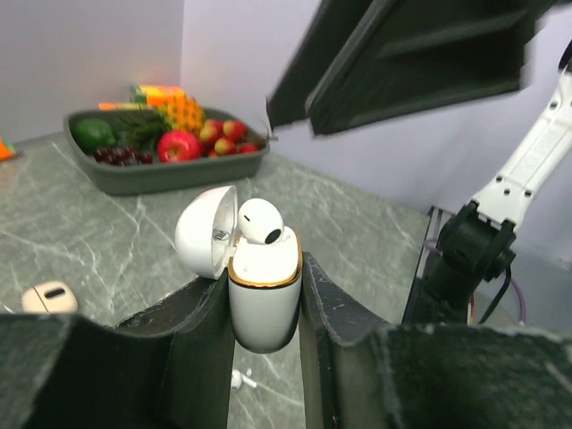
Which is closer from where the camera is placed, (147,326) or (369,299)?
(147,326)

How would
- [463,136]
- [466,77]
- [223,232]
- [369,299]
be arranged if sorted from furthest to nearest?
[463,136] > [369,299] > [466,77] > [223,232]

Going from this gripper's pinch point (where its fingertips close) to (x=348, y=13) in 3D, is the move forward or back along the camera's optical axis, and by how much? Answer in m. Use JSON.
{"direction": "forward", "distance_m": 0.020}

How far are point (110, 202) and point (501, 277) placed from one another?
0.670 meters

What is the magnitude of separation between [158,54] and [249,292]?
2.957 ft

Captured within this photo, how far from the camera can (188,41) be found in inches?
34.21

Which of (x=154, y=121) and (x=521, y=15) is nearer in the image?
(x=521, y=15)

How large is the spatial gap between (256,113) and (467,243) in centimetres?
60.1

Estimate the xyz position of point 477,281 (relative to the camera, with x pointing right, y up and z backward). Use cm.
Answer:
(26.5, -8.8, -47.7)

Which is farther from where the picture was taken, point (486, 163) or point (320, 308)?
point (486, 163)

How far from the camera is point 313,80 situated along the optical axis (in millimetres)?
174

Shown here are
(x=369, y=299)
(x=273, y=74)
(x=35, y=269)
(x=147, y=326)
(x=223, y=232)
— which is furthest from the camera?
(x=273, y=74)

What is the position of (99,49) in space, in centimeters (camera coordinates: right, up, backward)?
(-38.5, 34.8, -72.0)

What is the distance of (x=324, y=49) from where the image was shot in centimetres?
17.1

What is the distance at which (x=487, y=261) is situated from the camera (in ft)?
1.382

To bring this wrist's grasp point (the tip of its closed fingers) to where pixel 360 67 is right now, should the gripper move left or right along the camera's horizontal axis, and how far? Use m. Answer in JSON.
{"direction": "right", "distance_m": 0.033}

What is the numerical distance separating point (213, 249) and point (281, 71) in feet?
2.537

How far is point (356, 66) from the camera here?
12.3 centimetres

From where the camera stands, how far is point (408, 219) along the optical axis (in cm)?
71.2

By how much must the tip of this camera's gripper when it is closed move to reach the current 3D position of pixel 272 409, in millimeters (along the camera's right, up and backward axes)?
(-7, -171, -191)

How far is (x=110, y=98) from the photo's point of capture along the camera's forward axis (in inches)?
31.32

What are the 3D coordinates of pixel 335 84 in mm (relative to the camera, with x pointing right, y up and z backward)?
(18, 47, -123)

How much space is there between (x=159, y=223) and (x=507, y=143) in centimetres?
64.4

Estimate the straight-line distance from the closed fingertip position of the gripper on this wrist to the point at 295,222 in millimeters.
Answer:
470

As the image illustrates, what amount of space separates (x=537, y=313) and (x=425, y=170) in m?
0.337

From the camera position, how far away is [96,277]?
1.409ft

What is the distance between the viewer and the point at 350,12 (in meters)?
0.169
